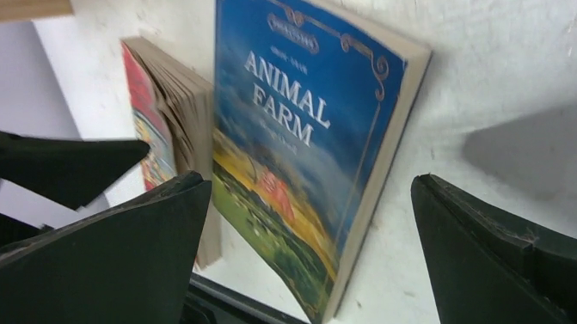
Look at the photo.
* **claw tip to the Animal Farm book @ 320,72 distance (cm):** 5.9
